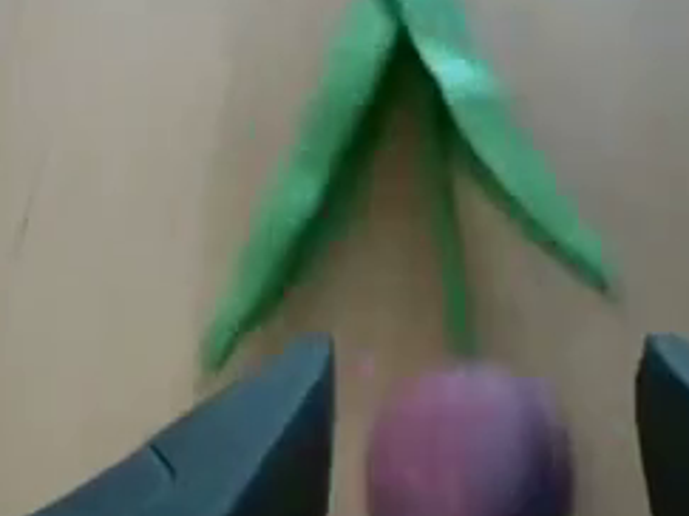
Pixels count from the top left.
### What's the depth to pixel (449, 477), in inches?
5 inches

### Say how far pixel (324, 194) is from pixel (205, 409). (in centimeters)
10 centimeters

